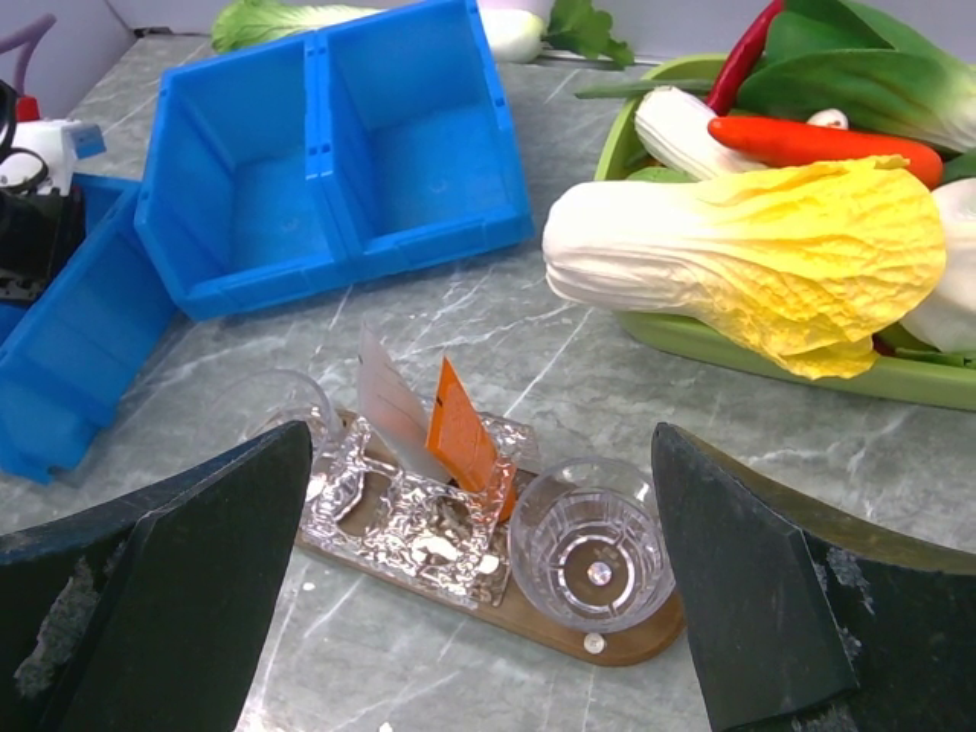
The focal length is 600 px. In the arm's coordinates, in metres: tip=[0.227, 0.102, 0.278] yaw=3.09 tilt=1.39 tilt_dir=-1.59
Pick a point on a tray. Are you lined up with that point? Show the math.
Tray: pixel (903, 380)
Spot straight below the gripper: (562, 591)
Offset right in the picture ≈ 0.214 m
Offset up in the picture ≈ 0.112 m
Picture right, in the arm's axes = (cos(yaw), sin(yaw)) = (cos(3.09), sin(3.09)) = (-0.999, 0.052)
Picture up, in the arm's axes = (-sin(yaw), cos(yaw)) = (-0.052, -0.999)
Move = offset right × picture right + offset up × picture up = 0.214 × (-0.999, 0.052) + 0.112 × (-0.052, -0.999) = (-0.220, -0.101) m
Goal = tip + move = (0.227, 0.102) + (-0.220, -0.101) = (0.007, 0.001) m
Length of the move = √((-0.220)² + (-0.101)²) = 0.242 m
Lined up (within 0.02 m)? 0.242 ≥ 0.02, so no
